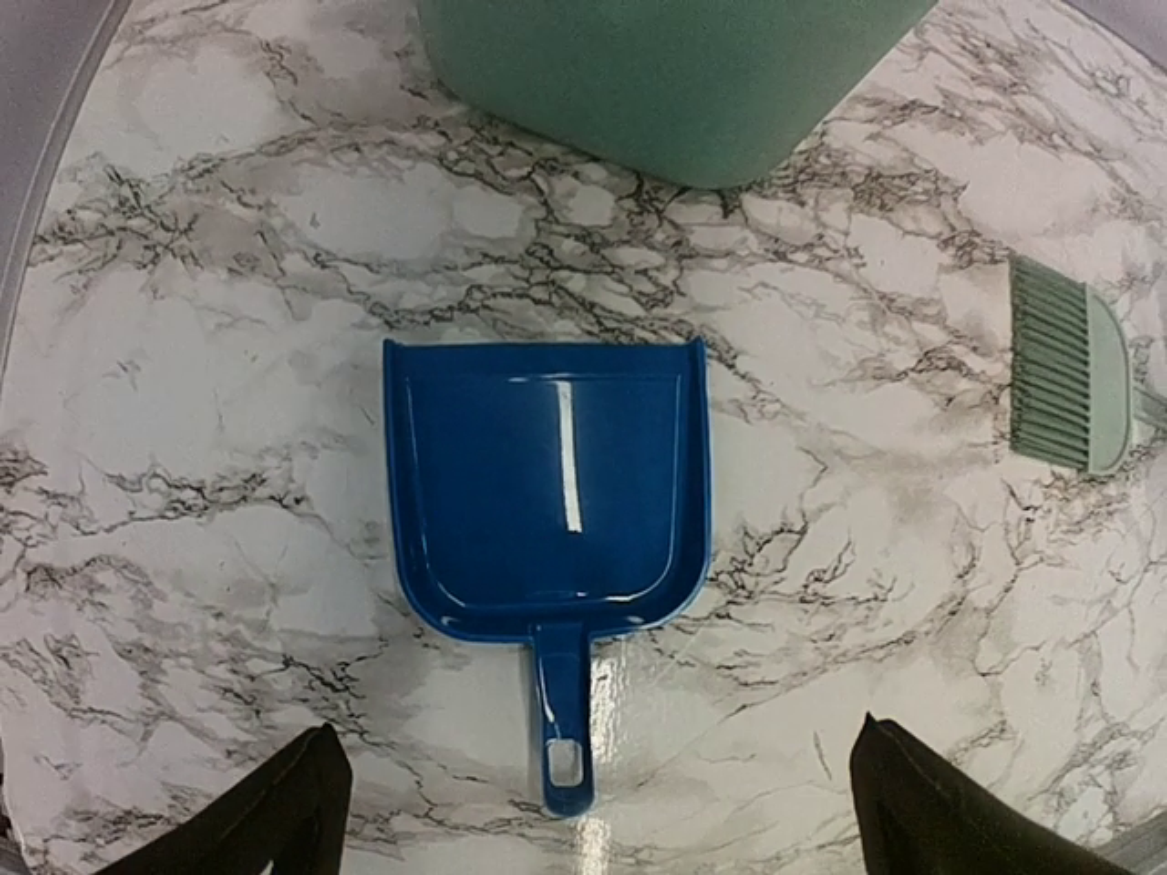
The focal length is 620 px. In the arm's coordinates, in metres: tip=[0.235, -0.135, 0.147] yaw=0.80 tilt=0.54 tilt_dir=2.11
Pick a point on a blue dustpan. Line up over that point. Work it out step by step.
Blue dustpan: pixel (549, 463)
Where the gripper would land: (548, 626)
Error right in the image: about 0.002 m
Error up in the image: about 0.061 m
Image right, in the arm's axes = (cos(yaw), sin(yaw)) = (cos(0.80), sin(0.80)) = (0.697, 0.717)
Image up, in the arm's axes = (-sin(yaw), cos(yaw)) = (-0.717, 0.697)
Move = error right * image right + error up * image up = 0.002 * (0.697, 0.717) + 0.061 * (-0.717, 0.697) = (-0.042, 0.044) m
Target = tip + move = (0.235, -0.135) + (-0.042, 0.044) = (0.193, -0.091) m
Distance to move = sqrt((-0.042)^2 + 0.044^2) = 0.061 m
Lined up to begin with (within 0.02 m)? 0.061 >= 0.02, so no
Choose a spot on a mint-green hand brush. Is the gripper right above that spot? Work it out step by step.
Mint-green hand brush: pixel (1080, 400)
Where the gripper would land: (548, 626)
Error right in the image: about 0.313 m
Error up in the image: about 0.096 m
Image right, in the arm's axes = (cos(yaw), sin(yaw)) = (cos(0.80), sin(0.80)) = (0.697, 0.717)
Image up, in the arm's axes = (-sin(yaw), cos(yaw)) = (-0.717, 0.697)
Move = error right * image right + error up * image up = 0.313 * (0.697, 0.717) + 0.096 * (-0.717, 0.697) = (0.149, 0.291) m
Target = tip + move = (0.235, -0.135) + (0.149, 0.291) = (0.384, 0.156) m
Distance to move = sqrt(0.149^2 + 0.291^2) = 0.327 m
Lined up (within 0.02 m)? 0.327 >= 0.02, so no
